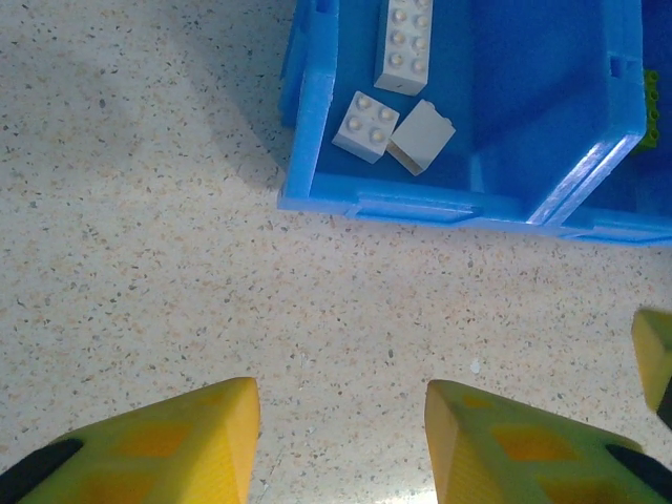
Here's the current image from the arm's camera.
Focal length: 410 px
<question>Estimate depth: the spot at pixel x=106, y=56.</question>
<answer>About 24.2 centimeters</answer>
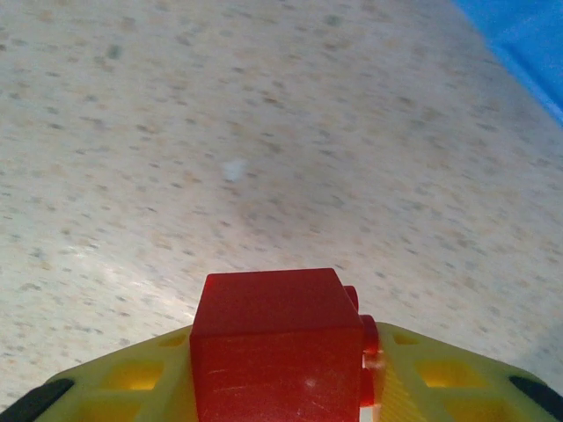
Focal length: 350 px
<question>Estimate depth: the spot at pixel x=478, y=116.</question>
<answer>About 14.7 centimeters</answer>
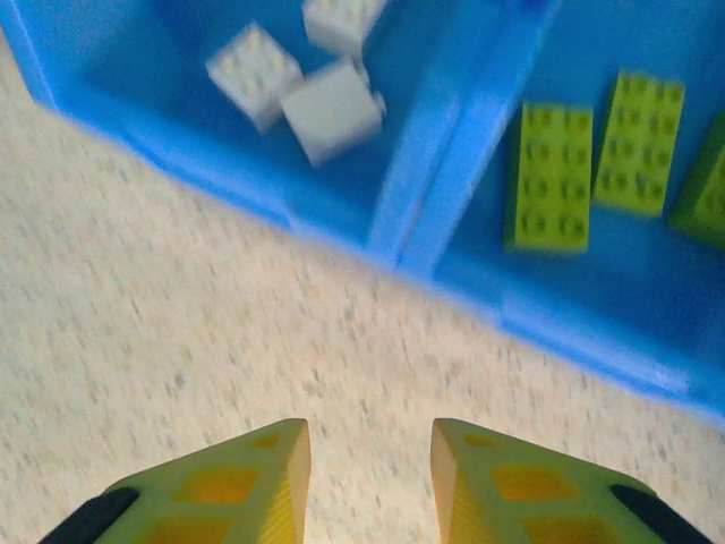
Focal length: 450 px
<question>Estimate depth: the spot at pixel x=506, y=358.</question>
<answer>About 20.4 centimeters</answer>
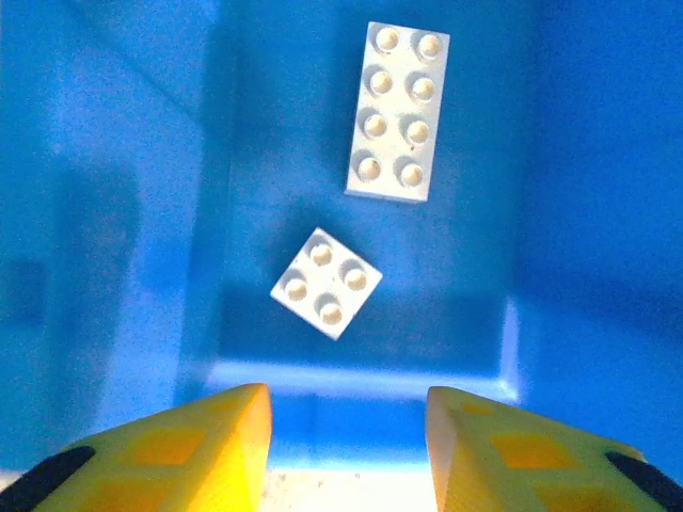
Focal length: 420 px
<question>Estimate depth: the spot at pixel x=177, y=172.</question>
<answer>About 12.2 centimeters</answer>
